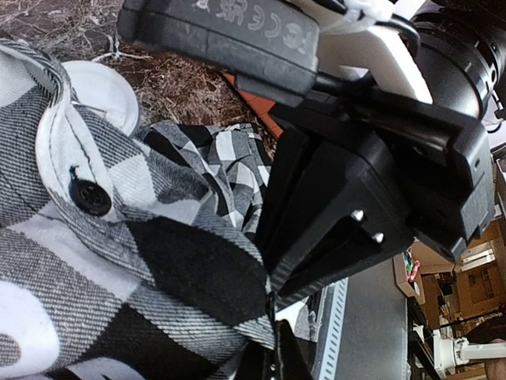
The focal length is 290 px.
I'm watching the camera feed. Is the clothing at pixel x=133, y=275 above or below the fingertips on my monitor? above
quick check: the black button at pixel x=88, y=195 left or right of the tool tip left
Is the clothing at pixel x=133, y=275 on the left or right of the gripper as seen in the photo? left
